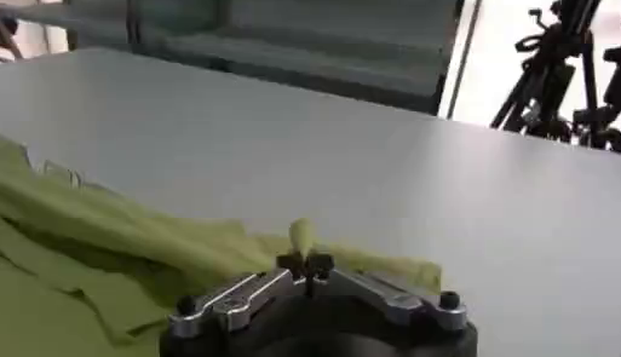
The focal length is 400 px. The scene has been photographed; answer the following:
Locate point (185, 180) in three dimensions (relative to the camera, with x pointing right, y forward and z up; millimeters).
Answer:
(-128, 406, -2)

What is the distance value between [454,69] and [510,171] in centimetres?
93.5

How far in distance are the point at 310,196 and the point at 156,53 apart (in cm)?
114.2

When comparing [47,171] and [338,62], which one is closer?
[47,171]

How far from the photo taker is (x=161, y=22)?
130.5cm

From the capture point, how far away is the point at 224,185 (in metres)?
0.404

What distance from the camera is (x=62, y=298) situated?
0.258 meters

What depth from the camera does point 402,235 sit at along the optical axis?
353 mm

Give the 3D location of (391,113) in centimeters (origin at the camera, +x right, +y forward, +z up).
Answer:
(12.5, 62.7, 10.1)

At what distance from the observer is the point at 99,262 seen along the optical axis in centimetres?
28.9

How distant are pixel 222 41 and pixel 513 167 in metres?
1.105

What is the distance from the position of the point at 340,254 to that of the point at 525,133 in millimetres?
910

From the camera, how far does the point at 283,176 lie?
429mm

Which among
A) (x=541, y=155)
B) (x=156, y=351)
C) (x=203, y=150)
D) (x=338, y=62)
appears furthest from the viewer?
(x=338, y=62)

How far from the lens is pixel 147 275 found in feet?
0.925

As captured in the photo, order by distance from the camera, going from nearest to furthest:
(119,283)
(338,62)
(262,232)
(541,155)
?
(119,283) < (262,232) < (541,155) < (338,62)

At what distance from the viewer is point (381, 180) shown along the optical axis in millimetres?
436

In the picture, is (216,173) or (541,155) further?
(541,155)

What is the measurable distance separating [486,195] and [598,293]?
0.460 feet

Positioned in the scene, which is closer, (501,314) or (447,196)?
(501,314)

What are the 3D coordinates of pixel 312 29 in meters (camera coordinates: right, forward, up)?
(0.007, 1.472, 0.546)

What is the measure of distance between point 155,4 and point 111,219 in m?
1.176

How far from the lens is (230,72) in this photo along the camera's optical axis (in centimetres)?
163.9
